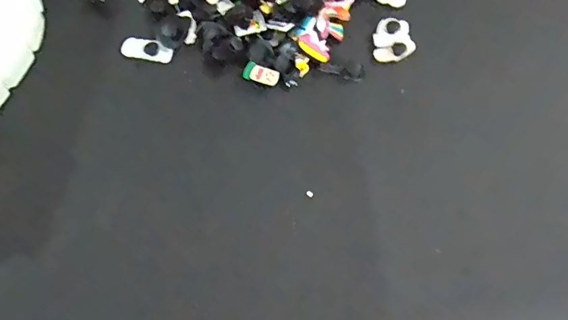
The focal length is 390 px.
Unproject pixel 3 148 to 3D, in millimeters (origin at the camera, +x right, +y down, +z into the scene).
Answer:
(-210, -8, 290)

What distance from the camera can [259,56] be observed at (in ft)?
1.016

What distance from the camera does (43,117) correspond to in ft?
1.004

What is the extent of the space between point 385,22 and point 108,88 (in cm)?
23.3

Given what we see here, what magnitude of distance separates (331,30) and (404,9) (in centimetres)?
6.8

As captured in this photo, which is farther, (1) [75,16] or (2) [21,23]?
(1) [75,16]

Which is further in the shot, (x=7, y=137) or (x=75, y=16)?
(x=75, y=16)

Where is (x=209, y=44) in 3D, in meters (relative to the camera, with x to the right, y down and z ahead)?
(-0.060, -0.093, 0.313)

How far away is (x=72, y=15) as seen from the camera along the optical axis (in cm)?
34.1

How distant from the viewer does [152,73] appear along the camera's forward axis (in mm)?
317

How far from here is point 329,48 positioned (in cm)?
31.1

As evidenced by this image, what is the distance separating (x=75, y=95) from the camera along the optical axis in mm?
318

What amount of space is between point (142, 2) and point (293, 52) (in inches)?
5.70

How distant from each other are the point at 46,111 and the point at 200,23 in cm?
14.2

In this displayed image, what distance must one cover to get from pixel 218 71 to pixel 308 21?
0.266ft

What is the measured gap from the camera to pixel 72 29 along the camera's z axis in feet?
1.108

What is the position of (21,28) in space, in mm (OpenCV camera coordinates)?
(-206, -103, 305)

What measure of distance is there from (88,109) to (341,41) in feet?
0.693

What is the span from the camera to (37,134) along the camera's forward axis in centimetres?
29.9

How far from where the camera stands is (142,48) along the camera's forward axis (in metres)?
0.314
